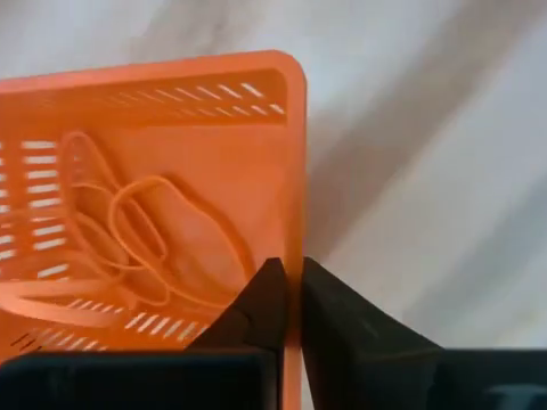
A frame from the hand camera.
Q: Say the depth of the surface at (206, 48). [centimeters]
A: 16.4
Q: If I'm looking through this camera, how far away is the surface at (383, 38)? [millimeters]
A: 152
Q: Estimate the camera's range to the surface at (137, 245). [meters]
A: 0.170
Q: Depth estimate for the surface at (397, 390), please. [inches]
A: 1.8
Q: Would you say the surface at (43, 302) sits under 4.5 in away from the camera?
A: no
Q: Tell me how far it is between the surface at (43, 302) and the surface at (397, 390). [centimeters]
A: 16.2
